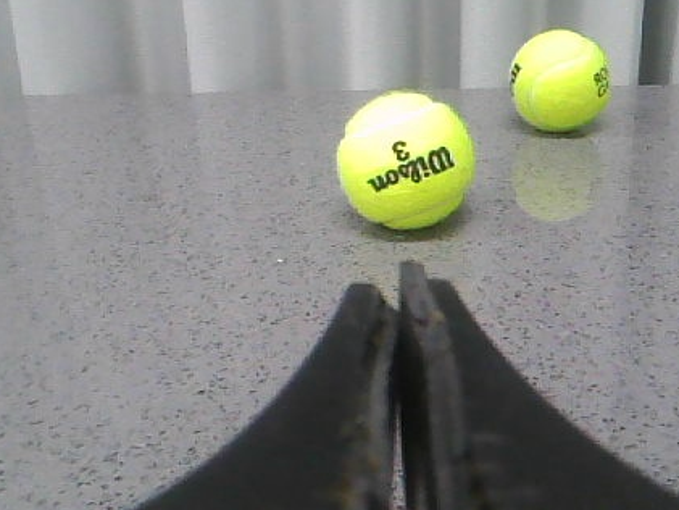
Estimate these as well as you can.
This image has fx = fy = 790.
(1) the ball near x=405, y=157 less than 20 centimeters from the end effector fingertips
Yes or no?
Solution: No
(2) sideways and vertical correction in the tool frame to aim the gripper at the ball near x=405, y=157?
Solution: Right: 0.9 centimeters / down: 5.4 centimeters
